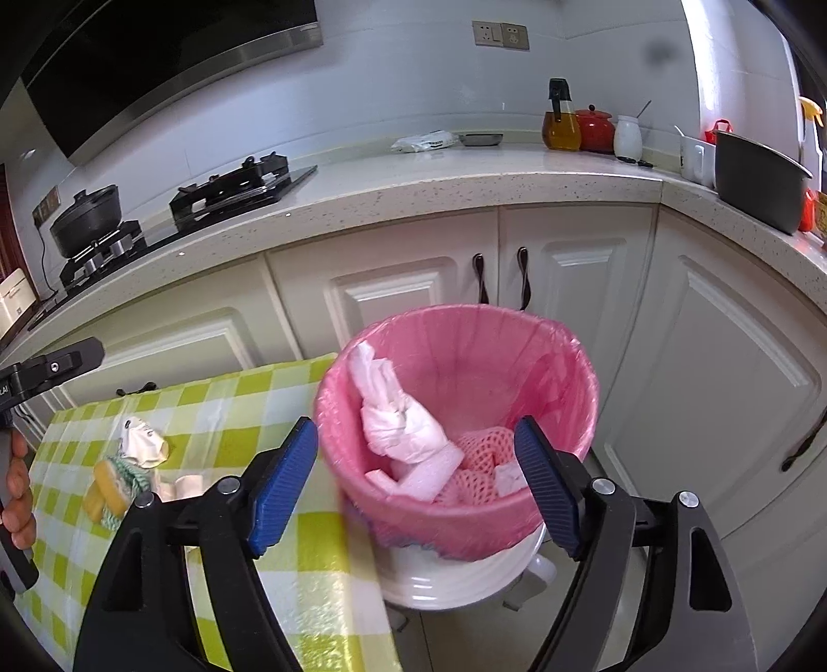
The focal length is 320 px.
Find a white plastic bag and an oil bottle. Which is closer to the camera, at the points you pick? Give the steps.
White plastic bag: at (400, 430), depth ≈ 30.8 cm
Oil bottle: at (561, 129), depth ≈ 54.9 cm
Compare the depths: 30.8 < 54.9
Answer: white plastic bag
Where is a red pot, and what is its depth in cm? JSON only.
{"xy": [595, 127], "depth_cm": 55.8}
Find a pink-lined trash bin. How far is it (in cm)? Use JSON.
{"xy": [480, 367], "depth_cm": 38.3}
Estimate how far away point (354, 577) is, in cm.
21.2
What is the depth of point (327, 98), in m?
0.652
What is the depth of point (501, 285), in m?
0.429
